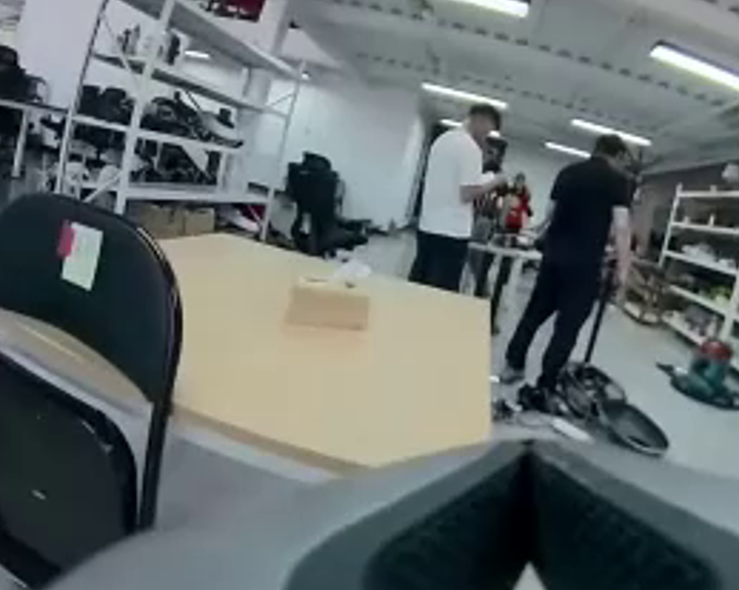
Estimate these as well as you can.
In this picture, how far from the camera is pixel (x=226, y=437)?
Close to 0.56 metres.
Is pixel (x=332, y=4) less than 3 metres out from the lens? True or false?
False
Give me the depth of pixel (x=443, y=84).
5.04 metres from the camera.
